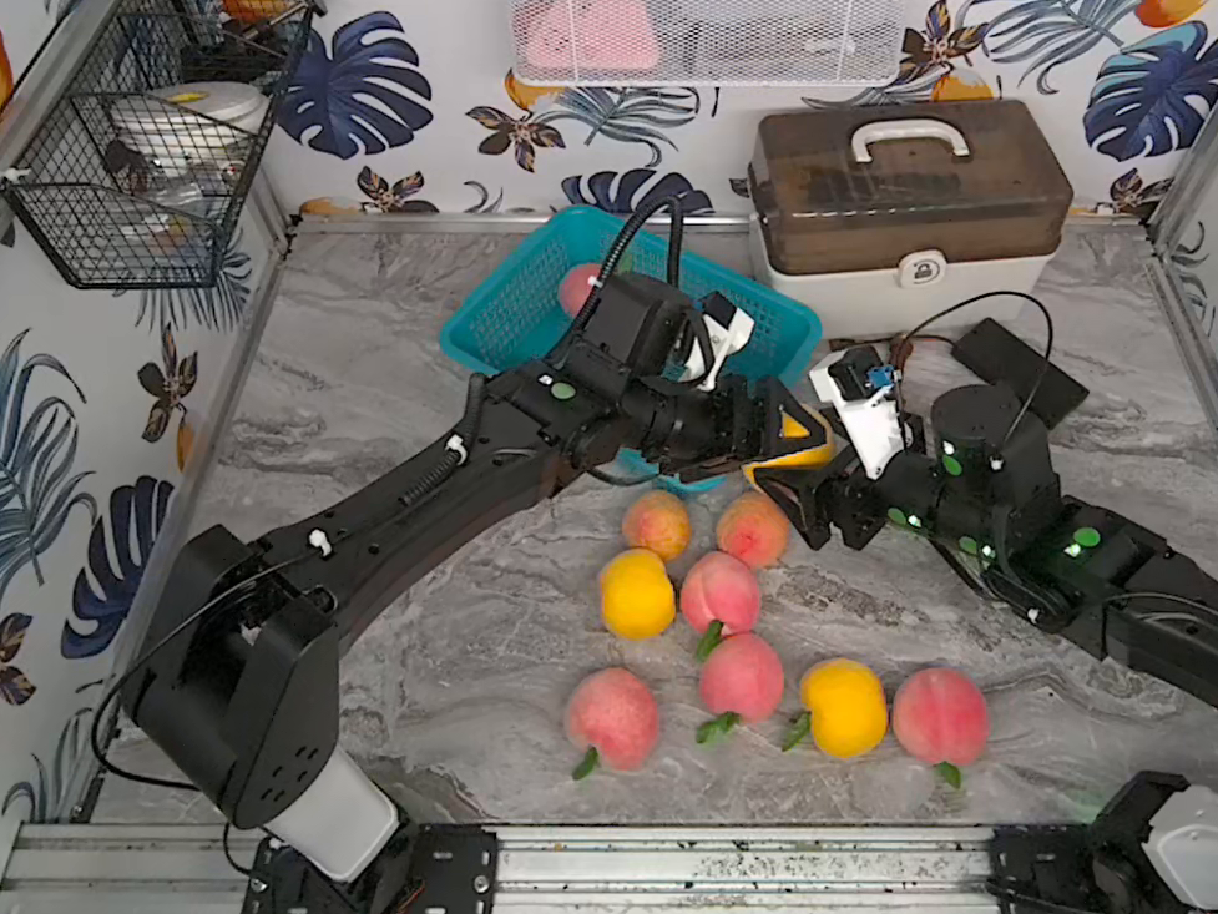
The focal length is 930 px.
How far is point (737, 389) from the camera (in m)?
0.709
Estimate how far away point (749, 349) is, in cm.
77.3
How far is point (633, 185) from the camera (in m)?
1.238
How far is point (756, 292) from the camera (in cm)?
103.5
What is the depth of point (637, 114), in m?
1.152
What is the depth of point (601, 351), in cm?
64.7
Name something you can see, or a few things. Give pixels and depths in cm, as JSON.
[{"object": "brown lidded storage box", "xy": [911, 217], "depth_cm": 96.3}, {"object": "pink peach", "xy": [943, 720], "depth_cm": 78.0}, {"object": "black phone", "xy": [991, 349], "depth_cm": 109.0}, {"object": "pink peach", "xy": [741, 676], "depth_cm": 80.6}, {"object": "yellow peach", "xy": [638, 599], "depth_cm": 85.8}, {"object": "pink triangle card", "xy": [590, 41], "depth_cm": 90.4}]
